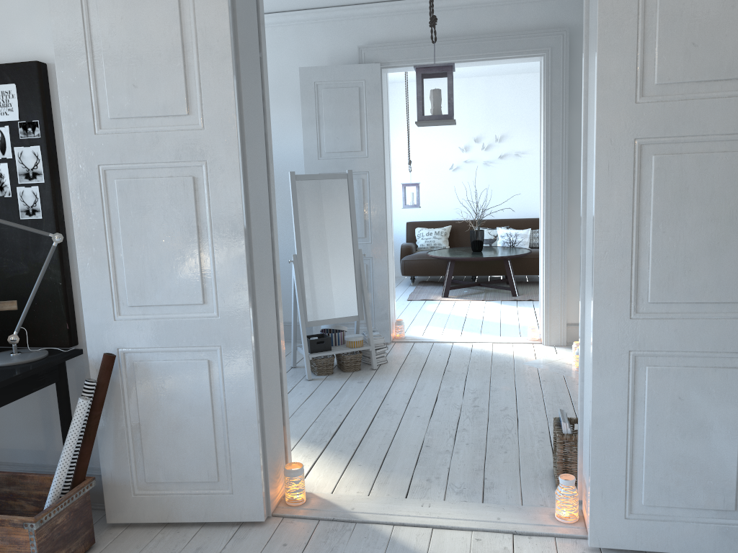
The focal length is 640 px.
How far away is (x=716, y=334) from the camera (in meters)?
2.15

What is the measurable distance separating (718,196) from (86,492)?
99.2 inches

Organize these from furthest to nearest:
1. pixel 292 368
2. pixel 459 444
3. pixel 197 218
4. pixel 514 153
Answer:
1. pixel 514 153
2. pixel 292 368
3. pixel 459 444
4. pixel 197 218

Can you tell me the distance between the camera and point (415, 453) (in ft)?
10.8

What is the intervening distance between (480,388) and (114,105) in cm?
287

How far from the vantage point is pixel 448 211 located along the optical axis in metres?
9.28

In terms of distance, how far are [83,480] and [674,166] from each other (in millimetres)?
2429

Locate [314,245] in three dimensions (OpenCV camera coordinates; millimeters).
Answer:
(-401, -312, 4711)

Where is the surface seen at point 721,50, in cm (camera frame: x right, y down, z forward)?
(111, -75, 201)

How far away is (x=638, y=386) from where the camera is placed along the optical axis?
2233 mm

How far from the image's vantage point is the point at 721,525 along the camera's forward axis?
2247mm

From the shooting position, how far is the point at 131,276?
2.49 meters

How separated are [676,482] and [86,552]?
87.7 inches

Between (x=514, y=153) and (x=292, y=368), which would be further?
(x=514, y=153)

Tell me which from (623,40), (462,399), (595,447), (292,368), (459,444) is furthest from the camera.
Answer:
(292,368)

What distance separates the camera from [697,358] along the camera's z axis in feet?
7.15

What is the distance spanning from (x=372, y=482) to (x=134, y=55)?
207 cm

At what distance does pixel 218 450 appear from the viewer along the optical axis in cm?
260

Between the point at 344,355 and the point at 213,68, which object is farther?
the point at 344,355

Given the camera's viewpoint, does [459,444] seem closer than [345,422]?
Yes

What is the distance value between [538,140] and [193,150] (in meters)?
7.30

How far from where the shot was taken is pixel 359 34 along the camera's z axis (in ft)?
17.3

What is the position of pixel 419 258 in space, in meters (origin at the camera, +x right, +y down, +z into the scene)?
(0.68, -0.40, 8.53)
